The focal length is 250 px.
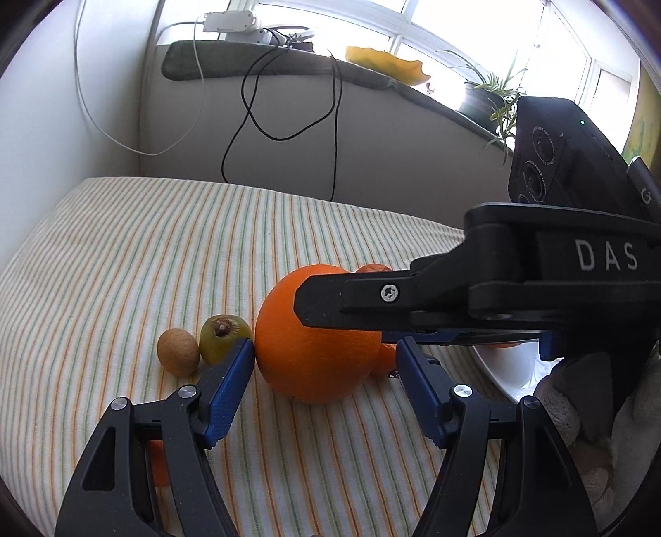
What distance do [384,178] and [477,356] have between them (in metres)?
0.450

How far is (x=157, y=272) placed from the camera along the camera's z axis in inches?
6.31

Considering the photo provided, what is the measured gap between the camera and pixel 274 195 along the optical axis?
0.919ft

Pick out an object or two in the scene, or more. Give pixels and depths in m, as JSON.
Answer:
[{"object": "brown longan", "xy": [179, 352], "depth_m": 0.112}, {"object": "green fruit", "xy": [223, 337], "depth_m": 0.119}, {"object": "large orange", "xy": [314, 355], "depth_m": 0.098}, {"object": "striped tablecloth", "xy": [124, 256], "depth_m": 0.158}, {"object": "floral plate", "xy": [502, 374], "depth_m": 0.174}]

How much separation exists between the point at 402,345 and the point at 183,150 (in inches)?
19.62

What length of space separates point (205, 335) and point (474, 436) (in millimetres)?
124

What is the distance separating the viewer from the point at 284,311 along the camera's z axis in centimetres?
10.6

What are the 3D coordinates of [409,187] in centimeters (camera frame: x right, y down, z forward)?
(19.2, -20.1, 53.6)

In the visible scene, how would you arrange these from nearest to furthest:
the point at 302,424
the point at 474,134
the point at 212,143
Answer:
the point at 302,424
the point at 212,143
the point at 474,134

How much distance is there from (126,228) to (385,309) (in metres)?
0.233

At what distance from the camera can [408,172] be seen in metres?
0.509

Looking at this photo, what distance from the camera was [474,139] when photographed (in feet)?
1.497

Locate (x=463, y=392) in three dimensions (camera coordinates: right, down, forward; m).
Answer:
(0.046, 0.039, 0.069)

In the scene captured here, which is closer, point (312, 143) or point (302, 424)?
point (302, 424)

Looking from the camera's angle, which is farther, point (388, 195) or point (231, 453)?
point (388, 195)

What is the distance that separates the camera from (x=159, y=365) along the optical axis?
0.116m

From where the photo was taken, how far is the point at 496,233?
0.039m

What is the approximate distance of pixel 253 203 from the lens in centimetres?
25.4
